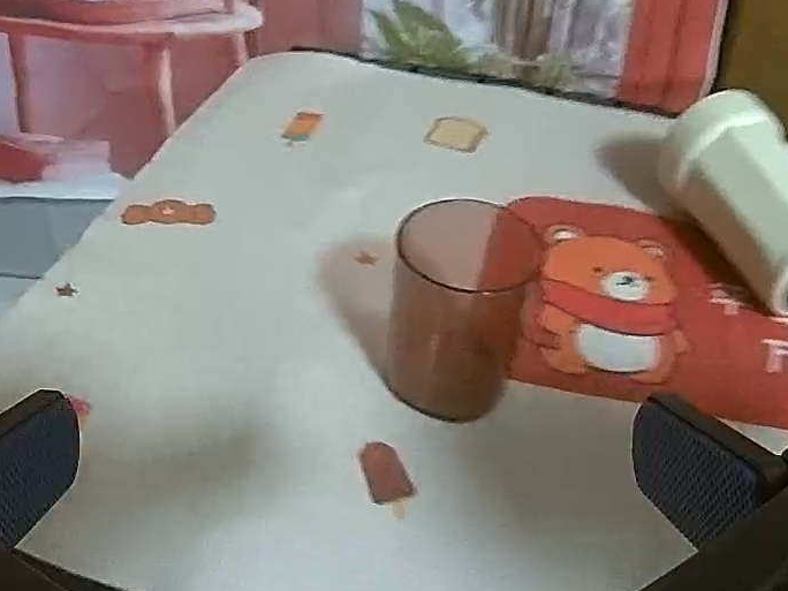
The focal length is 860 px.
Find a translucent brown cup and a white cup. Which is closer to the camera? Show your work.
Translucent brown cup: pixel (466, 270), depth ≈ 39.7 cm
White cup: pixel (727, 166), depth ≈ 49.9 cm
Compare the depths: 39.7 < 49.9
Closer: translucent brown cup
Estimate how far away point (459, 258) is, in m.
0.399
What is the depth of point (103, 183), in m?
1.042
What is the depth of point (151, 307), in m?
0.477
